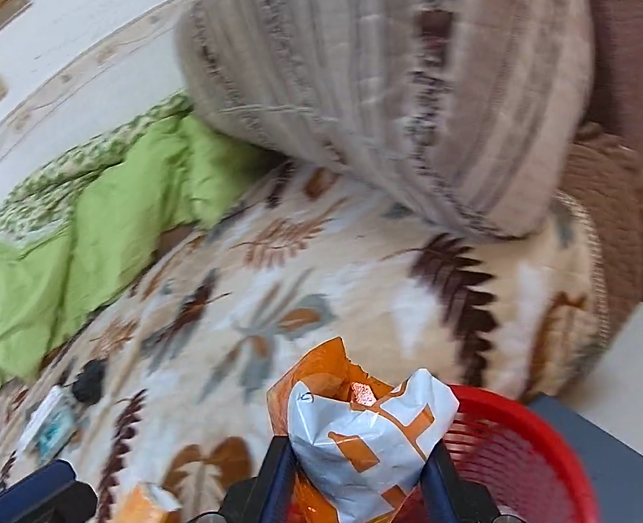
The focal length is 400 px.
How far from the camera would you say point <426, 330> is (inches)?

12.0 in, roughly.

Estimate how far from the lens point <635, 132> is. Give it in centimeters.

Looks like 40.1 cm.

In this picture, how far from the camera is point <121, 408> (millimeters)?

Maybe 426 mm.

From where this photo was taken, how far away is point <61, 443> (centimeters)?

Around 42.9 cm.

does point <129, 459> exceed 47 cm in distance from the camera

No.

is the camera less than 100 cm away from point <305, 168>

Yes.

